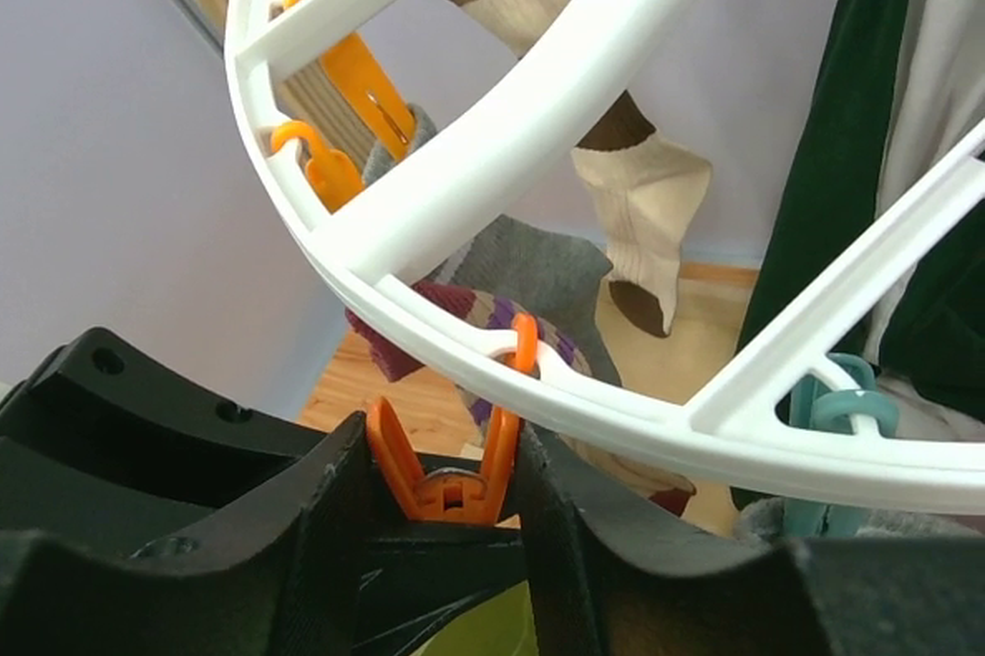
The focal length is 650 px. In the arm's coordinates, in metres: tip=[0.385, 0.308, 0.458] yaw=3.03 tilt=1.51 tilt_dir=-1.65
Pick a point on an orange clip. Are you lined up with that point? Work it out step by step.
Orange clip: at (445, 496)
Where the gripper would land if it went straight down: (467, 460)
Gap right in the picture ≈ -0.005 m
Gap up in the picture ≈ -0.010 m
Picture right, in the arm's axes = (cos(yaw), sin(yaw)) = (cos(3.03), sin(3.03)) = (-0.994, 0.111)
Picture up, in the arm's axes = (-sin(yaw), cos(yaw)) = (-0.111, -0.994)
Move = gap right × picture right + gap up × picture up = -0.005 × (-0.994, 0.111) + (-0.010) × (-0.111, -0.994) = (0.006, 0.009) m
Goal = tip + move = (0.385, 0.308) + (0.006, 0.009) = (0.391, 0.317) m
Length of the move = √(0.006² + 0.009²) = 0.011 m
Lined up (within 0.02 m)? 0.011 < 0.02, so yes
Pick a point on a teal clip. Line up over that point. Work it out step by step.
Teal clip: at (816, 408)
Where the gripper would land if it went straight down: (467, 460)
Gap right in the picture ≈ 0.075 m
Gap up in the picture ≈ -0.016 m (measured parallel to the ground, though from here the point appears above the landing spot)
Picture right, in the arm's axes = (cos(yaw), sin(yaw)) = (cos(3.03), sin(3.03)) = (-0.994, 0.111)
Picture up, in the arm's axes = (-sin(yaw), cos(yaw)) = (-0.111, -0.994)
Move = gap right × picture right + gap up × picture up = 0.075 × (-0.994, 0.111) + (-0.016) × (-0.111, -0.994) = (-0.073, 0.024) m
Goal = tip + move = (0.385, 0.308) + (-0.073, 0.024) = (0.312, 0.332) m
Length of the move = √((-0.073)² + 0.024²) = 0.077 m
Lined up before the move (within 0.02 m)? 0.077 ≥ 0.02, so no
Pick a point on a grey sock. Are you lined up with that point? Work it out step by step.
Grey sock: at (548, 272)
Where the gripper would land if it went straight down: (467, 460)
Gap right in the picture ≈ -0.004 m
Gap up in the picture ≈ 0.162 m
Picture right, in the arm's axes = (cos(yaw), sin(yaw)) = (cos(3.03), sin(3.03)) = (-0.994, 0.111)
Picture up, in the arm's axes = (-sin(yaw), cos(yaw)) = (-0.111, -0.994)
Move = gap right × picture right + gap up × picture up = -0.004 × (-0.994, 0.111) + 0.162 × (-0.111, -0.994) = (-0.014, -0.161) m
Goal = tip + move = (0.385, 0.308) + (-0.014, -0.161) = (0.371, 0.147) m
Length of the move = √((-0.014)² + (-0.161)²) = 0.162 m
Lined up (within 0.02 m)? 0.162 ≥ 0.02, so no
